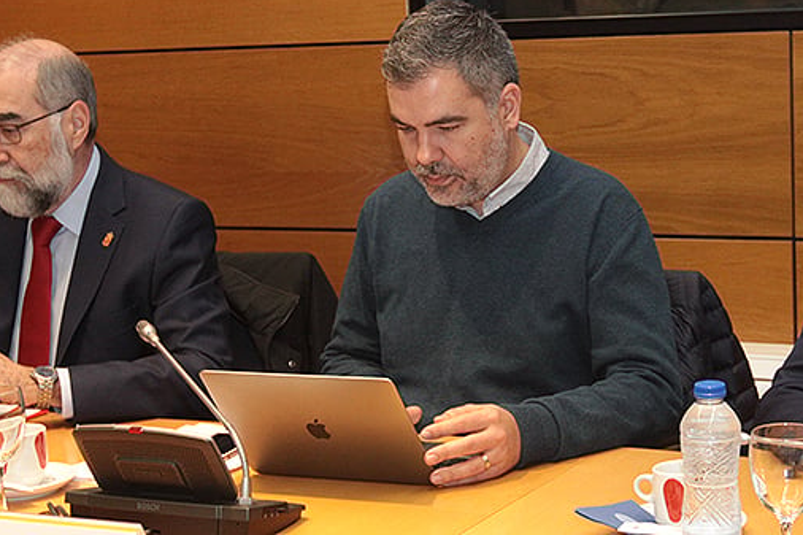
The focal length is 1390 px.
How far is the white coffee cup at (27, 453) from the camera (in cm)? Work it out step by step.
Opposite edges: (38, 423), (22, 487)
Real size parallel to the image plane ≈ 10.2 cm
Size in the image = √((38 − 22)² + (487 − 423)²) = 66 px
Depth = focal length × real size ÷ size in the image = 1390 × 10.2 ÷ 66 = 214.8 cm
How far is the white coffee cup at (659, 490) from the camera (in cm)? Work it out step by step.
Opposite edges: (667, 460), (667, 525)
Real size parallel to the image plane ≈ 8.6 cm
Size in the image = 525 − 460 = 65 px
Depth = focal length × real size ÷ size in the image = 1390 × 8.6 ÷ 65 = 183.9 cm
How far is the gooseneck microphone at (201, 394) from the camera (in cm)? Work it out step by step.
Opposite edges: (145, 320), (252, 501)
Real size parallel to the image plane ≈ 30.0 cm
Size in the image = √((252 − 145)² + (501 − 320)²) = 210 px
Depth = focal length × real size ÷ size in the image = 1390 × 30.0 ÷ 210 = 198.6 cm
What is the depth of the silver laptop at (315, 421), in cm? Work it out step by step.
Opposite edges: (200, 374), (429, 482)
Real size parallel to the image plane ≈ 37.9 cm
Size in the image = √((429 − 200)² + (482 − 374)²) = 253 px
Depth = focal length × real size ÷ size in the image = 1390 × 37.9 ÷ 253 = 208.2 cm
